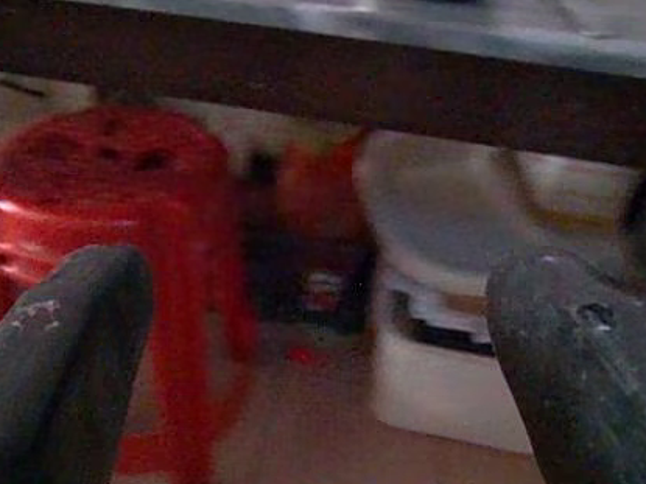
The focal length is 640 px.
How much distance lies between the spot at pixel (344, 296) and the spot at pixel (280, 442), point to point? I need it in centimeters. About 30.4 centimetres
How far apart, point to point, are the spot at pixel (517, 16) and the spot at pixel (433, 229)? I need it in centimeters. About 55.7 centimetres
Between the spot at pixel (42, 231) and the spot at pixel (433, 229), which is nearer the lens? The spot at pixel (42, 231)
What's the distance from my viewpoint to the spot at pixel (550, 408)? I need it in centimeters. About 8.3 centimetres
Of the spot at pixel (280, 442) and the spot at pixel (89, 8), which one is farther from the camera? The spot at pixel (280, 442)
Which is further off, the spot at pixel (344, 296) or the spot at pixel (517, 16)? The spot at pixel (344, 296)
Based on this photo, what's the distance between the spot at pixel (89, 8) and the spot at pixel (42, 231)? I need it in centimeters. About 27.1 centimetres
